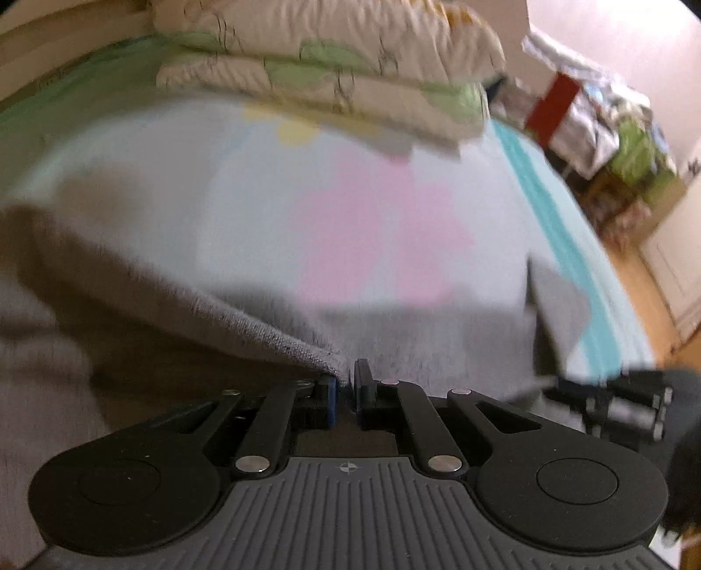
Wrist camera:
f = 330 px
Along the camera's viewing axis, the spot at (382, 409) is 92 millimeters out.
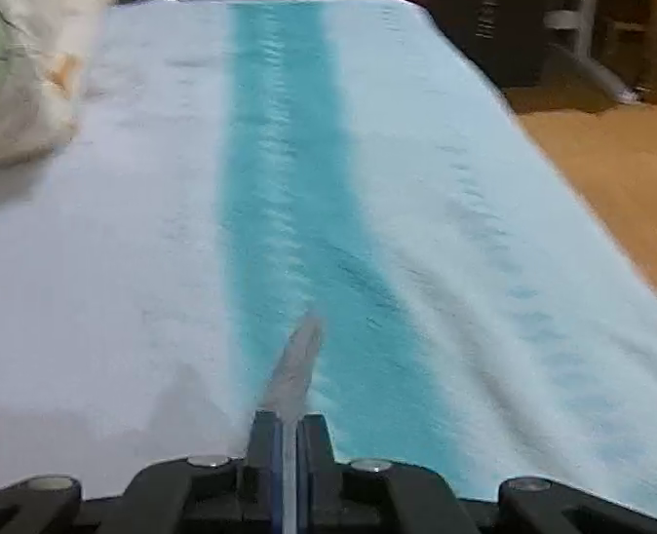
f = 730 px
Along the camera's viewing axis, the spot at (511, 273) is 457 millimeters out.
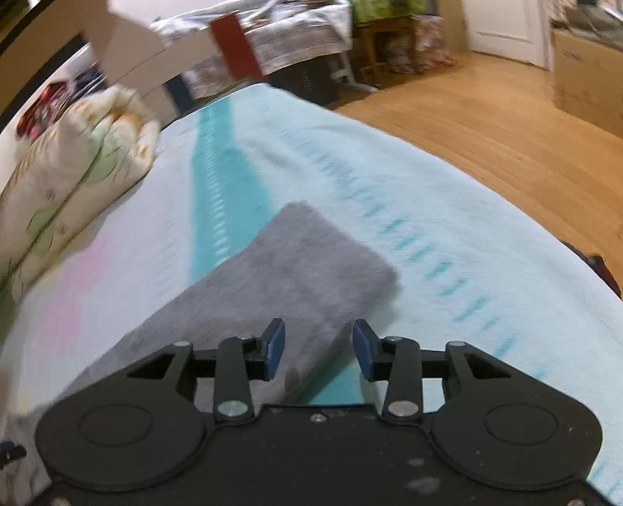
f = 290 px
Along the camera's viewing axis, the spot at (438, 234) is 218 millimeters out.
